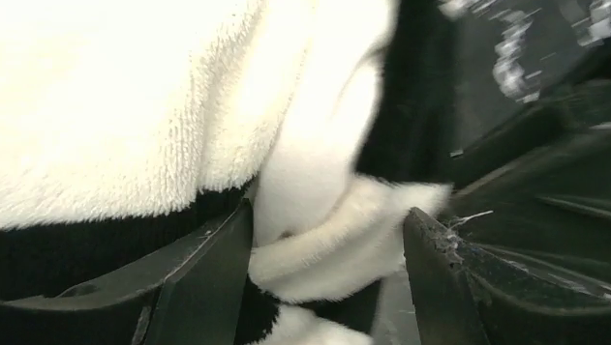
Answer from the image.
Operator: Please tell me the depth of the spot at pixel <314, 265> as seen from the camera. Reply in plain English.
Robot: Looking through the camera, the spot at pixel <314, 265> is about 0.142 metres away.
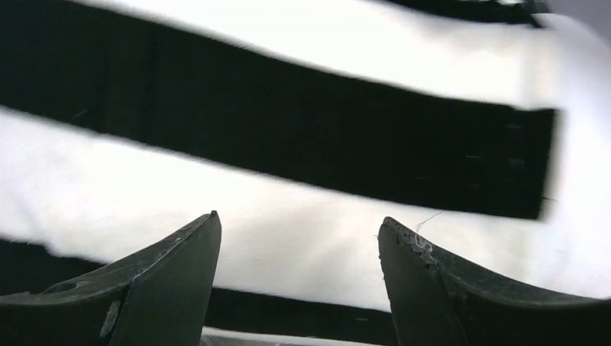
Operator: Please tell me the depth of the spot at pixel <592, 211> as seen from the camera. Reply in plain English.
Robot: Looking through the camera, the spot at pixel <592, 211> is about 0.214 metres away.
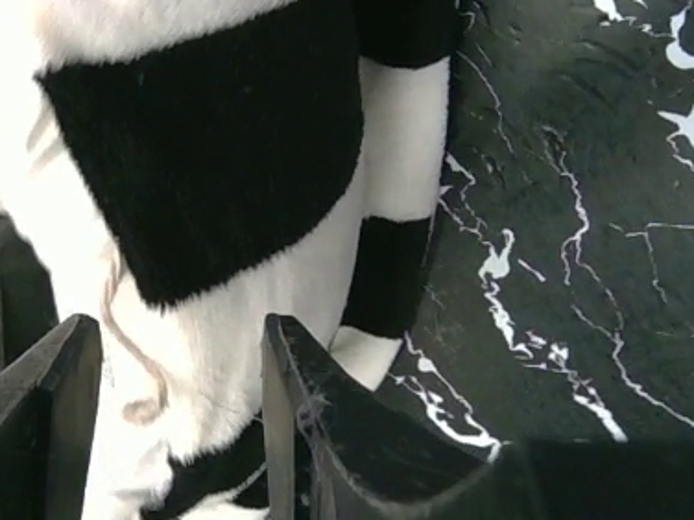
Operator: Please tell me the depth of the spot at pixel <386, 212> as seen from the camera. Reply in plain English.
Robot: Looking through the camera, the spot at pixel <386, 212> is about 0.294 metres away.
